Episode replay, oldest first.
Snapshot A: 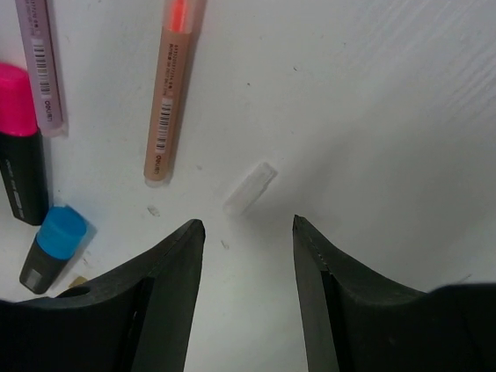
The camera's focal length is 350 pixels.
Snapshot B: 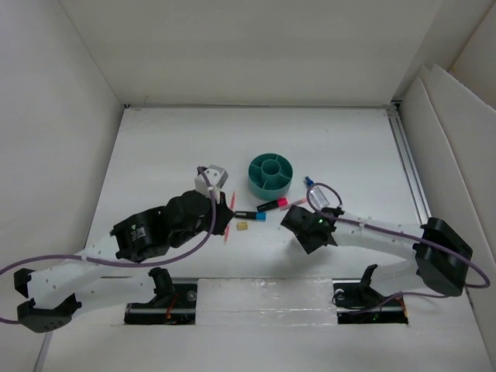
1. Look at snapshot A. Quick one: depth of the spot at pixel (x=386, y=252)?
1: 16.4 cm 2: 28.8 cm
1
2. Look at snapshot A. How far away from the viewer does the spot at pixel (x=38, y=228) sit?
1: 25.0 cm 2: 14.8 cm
1
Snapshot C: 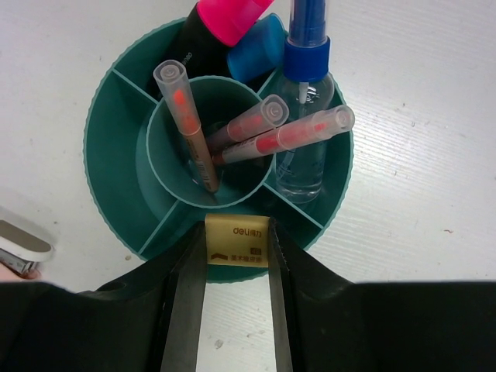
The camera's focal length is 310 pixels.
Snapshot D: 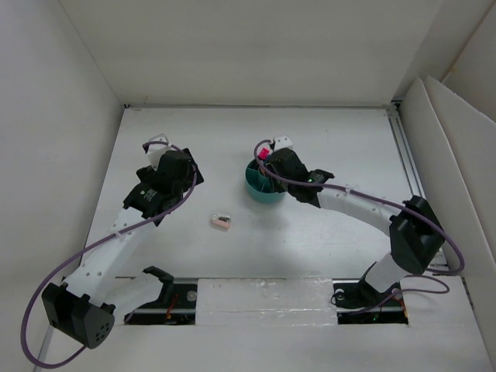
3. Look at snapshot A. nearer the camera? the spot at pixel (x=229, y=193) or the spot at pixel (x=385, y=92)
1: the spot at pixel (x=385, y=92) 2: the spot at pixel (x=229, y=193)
1
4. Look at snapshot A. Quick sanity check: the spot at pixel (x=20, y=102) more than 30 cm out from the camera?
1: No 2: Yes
1
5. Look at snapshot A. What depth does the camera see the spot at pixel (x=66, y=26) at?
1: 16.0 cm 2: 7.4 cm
1
